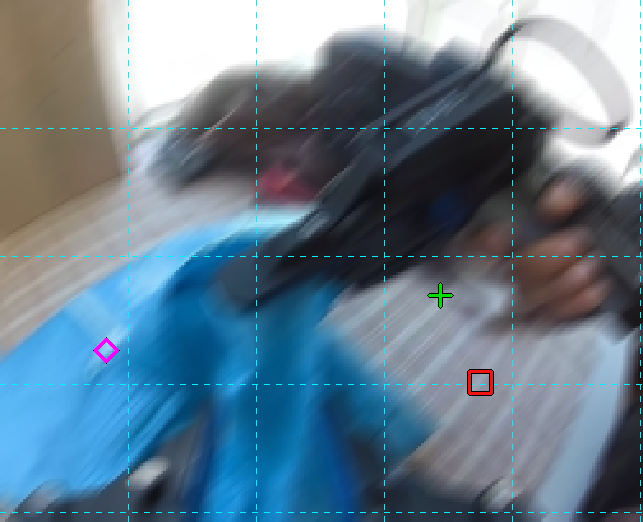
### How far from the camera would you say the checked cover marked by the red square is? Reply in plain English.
I'd estimate 287 millimeters.

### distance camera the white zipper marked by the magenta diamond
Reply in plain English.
That's 201 millimeters.

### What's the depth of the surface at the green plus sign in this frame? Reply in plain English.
About 353 millimeters from the camera.

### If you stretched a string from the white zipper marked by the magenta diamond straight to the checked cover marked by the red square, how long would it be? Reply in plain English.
Close to 304 millimeters.

